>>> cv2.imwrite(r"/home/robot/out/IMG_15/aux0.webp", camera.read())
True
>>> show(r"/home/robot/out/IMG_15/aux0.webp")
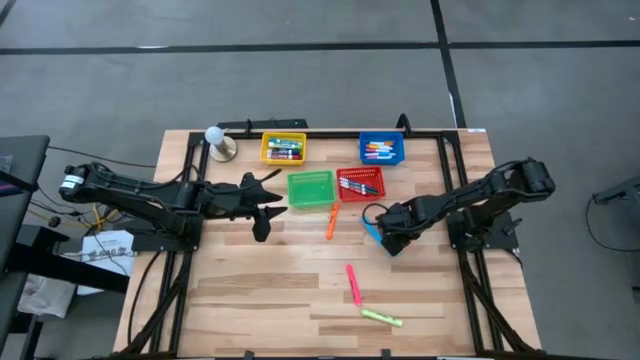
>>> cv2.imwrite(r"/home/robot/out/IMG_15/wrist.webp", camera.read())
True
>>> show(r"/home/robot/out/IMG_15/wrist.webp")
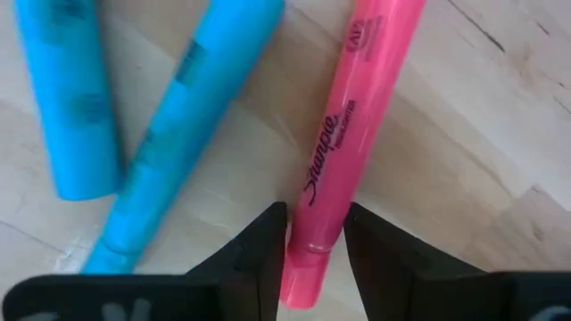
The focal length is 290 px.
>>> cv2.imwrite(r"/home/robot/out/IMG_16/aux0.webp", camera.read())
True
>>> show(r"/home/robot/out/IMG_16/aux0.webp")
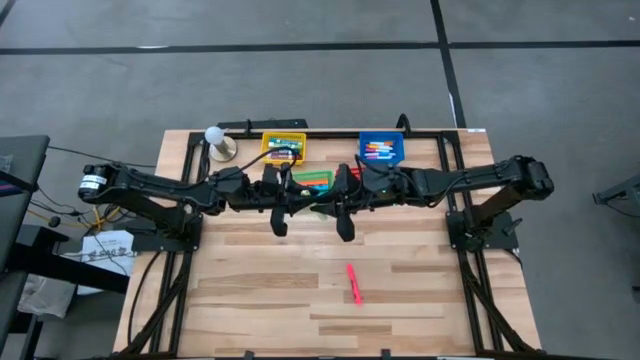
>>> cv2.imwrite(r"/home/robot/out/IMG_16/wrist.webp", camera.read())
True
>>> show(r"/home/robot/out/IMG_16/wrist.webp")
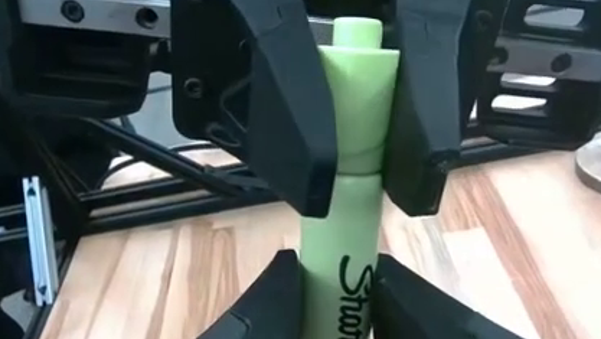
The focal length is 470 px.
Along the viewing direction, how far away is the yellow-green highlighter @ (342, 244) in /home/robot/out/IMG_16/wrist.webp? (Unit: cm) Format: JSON {"estimate_cm": 8.8}
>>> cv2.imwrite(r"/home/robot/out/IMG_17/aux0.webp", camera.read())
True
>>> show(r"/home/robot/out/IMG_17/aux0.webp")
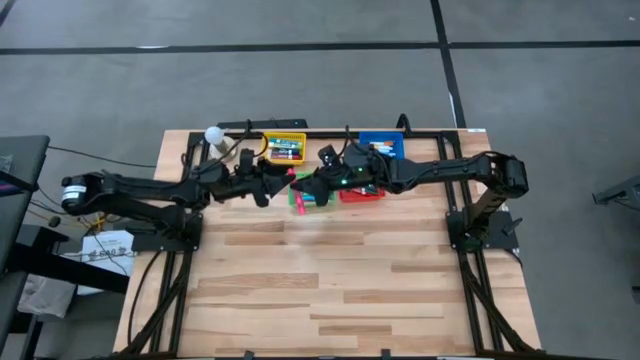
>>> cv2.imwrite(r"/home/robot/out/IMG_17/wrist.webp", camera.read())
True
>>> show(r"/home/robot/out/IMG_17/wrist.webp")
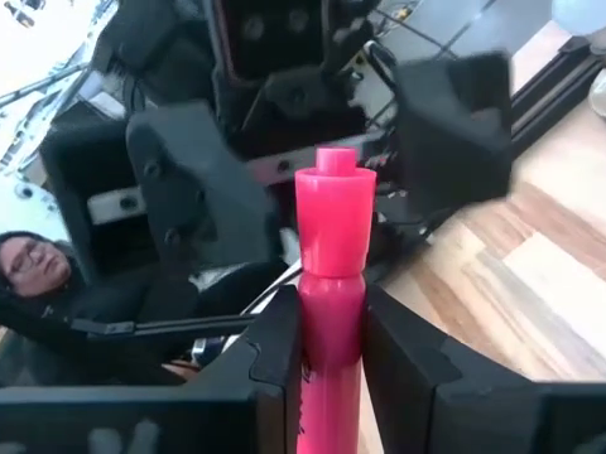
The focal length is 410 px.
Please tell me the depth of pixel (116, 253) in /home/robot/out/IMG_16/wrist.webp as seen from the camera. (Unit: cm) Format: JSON {"estimate_cm": 57.7}
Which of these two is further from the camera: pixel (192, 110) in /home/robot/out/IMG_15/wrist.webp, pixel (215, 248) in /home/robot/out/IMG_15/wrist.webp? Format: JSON {"estimate": "pixel (215, 248) in /home/robot/out/IMG_15/wrist.webp"}
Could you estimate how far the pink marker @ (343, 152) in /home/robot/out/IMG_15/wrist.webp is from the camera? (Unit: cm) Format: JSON {"estimate_cm": 8.4}
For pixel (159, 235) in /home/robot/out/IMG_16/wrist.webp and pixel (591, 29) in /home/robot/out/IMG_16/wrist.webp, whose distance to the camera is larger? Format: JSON {"estimate": "pixel (159, 235) in /home/robot/out/IMG_16/wrist.webp"}
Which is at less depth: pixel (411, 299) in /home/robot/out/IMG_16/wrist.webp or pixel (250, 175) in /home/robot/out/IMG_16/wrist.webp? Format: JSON {"estimate": "pixel (411, 299) in /home/robot/out/IMG_16/wrist.webp"}
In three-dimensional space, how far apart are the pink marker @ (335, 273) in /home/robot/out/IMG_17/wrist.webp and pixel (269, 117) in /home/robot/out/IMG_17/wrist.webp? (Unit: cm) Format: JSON {"estimate_cm": 9.7}
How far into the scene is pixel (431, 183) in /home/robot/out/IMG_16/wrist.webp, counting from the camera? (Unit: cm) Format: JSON {"estimate_cm": 7.6}
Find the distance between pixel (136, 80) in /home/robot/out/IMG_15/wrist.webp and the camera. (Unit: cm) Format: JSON {"estimate_cm": 9.4}
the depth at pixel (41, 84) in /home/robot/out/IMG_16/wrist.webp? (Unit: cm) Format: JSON {"estimate_cm": 14.1}
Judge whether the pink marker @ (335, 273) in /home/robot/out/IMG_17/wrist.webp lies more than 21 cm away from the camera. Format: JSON {"estimate": false}
